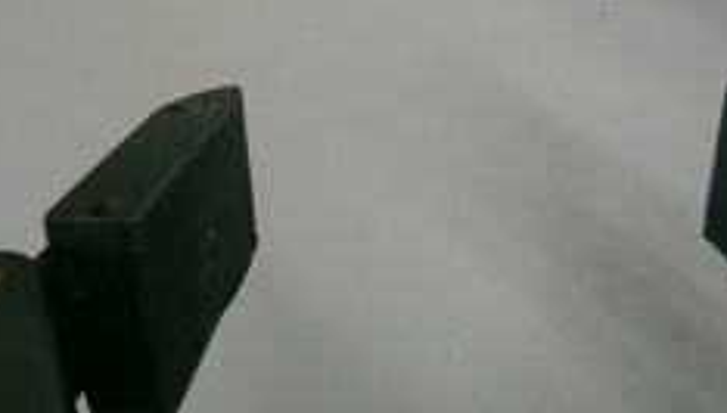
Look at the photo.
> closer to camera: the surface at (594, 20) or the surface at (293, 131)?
surface at (594, 20)
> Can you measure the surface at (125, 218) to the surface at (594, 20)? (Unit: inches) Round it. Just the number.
5
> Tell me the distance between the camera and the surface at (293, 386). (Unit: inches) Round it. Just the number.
6
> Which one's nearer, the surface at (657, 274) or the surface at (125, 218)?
surface at (125, 218)
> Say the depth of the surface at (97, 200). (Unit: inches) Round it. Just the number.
3
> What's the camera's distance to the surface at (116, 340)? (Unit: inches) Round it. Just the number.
3
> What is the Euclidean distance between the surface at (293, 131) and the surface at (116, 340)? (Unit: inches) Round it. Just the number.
5
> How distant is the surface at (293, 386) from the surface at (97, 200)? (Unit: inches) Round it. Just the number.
4
